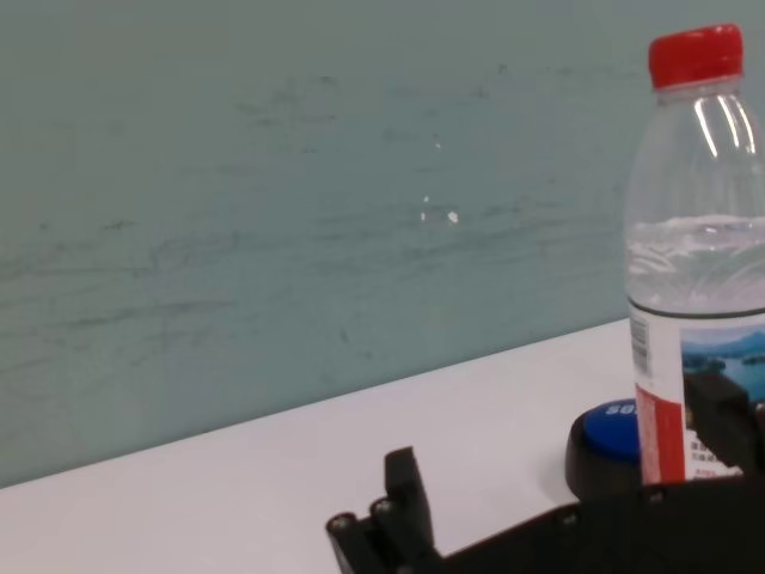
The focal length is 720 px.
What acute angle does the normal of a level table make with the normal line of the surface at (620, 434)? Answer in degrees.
16 degrees
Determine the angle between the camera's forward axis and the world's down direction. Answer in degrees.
76 degrees
